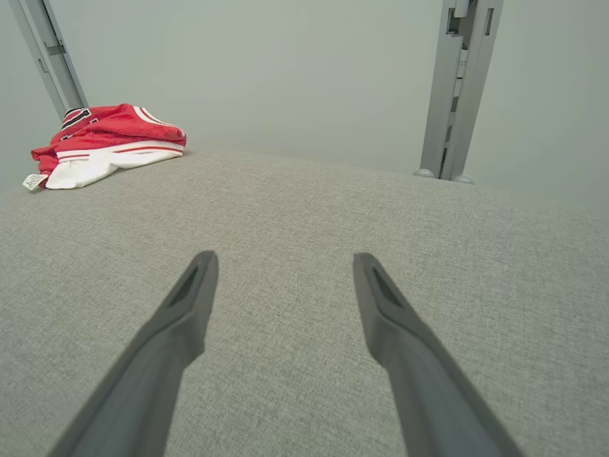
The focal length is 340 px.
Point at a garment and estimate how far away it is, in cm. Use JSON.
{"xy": [111, 139], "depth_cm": 48.1}
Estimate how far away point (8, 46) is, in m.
0.859
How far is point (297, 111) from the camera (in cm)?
71.3
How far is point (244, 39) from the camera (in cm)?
68.6
